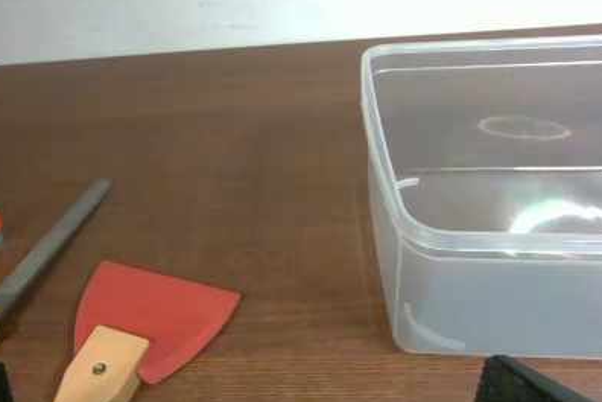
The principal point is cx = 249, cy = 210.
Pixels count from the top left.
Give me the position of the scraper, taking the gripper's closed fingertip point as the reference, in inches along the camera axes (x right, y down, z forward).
(-2.2, 1.1, 7.7)
